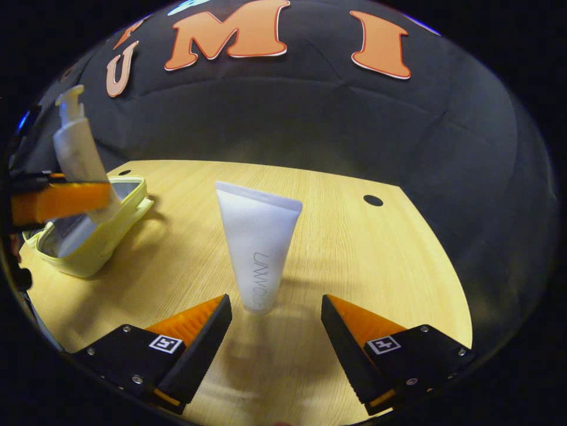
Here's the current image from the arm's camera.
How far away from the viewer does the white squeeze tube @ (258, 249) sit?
11.8 centimetres
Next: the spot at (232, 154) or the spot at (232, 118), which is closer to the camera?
The spot at (232, 118)
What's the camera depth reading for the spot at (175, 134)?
50.1 centimetres
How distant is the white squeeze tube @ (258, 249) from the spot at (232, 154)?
50.9 centimetres
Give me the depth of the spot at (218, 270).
24.5 centimetres
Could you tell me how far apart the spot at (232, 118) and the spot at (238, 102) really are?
6.0 centimetres
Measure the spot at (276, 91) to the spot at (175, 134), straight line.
36.4 centimetres
